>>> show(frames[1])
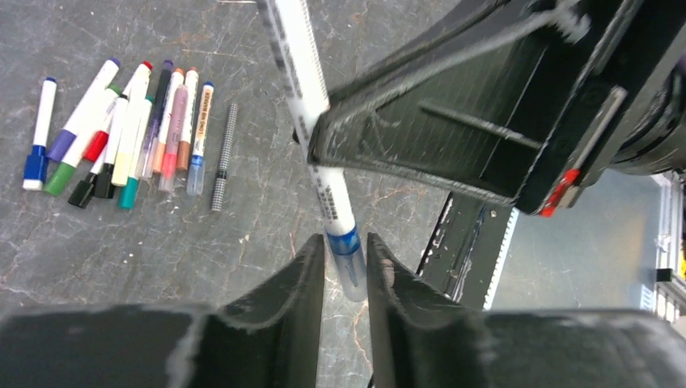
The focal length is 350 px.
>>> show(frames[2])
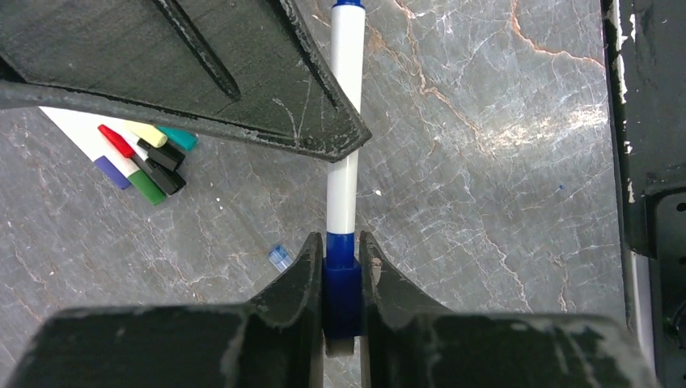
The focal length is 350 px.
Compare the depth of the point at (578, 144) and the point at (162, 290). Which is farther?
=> point at (162, 290)
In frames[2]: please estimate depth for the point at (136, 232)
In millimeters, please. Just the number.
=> 312
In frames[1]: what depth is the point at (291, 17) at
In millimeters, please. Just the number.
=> 85
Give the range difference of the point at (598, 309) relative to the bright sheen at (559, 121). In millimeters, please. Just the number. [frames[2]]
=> 37
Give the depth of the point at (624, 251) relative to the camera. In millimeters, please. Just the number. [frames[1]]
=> 681
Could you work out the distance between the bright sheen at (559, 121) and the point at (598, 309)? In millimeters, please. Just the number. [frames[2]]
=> 152
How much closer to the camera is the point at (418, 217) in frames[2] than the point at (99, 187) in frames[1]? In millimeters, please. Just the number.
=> 59
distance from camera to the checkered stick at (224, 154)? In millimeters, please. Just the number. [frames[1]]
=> 389
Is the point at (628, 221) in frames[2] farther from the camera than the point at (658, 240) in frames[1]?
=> No
